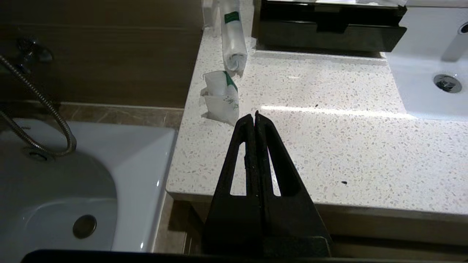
Which side of the image would the long sachet at (x=233, y=40) move toward on its way to the bathtub at (x=73, y=183), the left or the right?
Answer:
left
Is the small sachet at (x=221, y=96) less than 9.4 centimetres wide from edge to edge? Return a boolean.
Answer:
True
does moving the small sachet at (x=221, y=96) to the bathtub at (x=73, y=183) mean bringing it closer to the camera or farther from the camera?
Answer:
farther
To get to the small sachet at (x=221, y=96) in this view, which way must the bathtub at (x=73, y=183) slide, left or right?
Answer:
right
